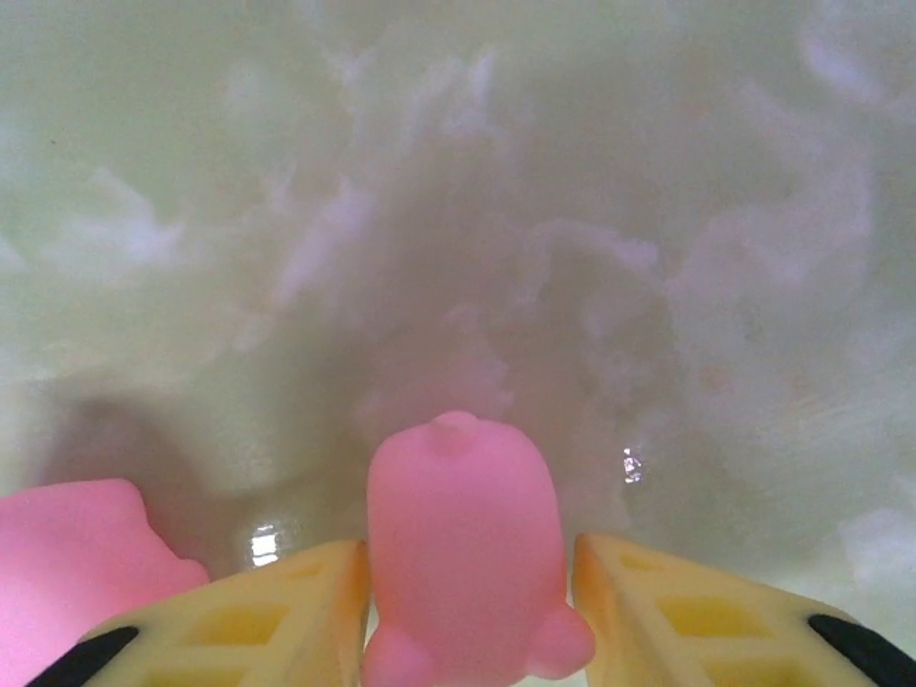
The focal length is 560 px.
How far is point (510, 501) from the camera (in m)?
0.079
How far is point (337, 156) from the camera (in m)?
0.090
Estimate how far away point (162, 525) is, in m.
0.099
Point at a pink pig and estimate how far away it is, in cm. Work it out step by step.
Position in the image: (465, 537)
Endpoints: (369, 548), (563, 548)
Size in pixels = 563 - 369 = 194 px
Real size ≈ 2.8 cm
Distance = focal length * real size / size in pixels = 560 * 2.8 / 194 = 8.1 cm
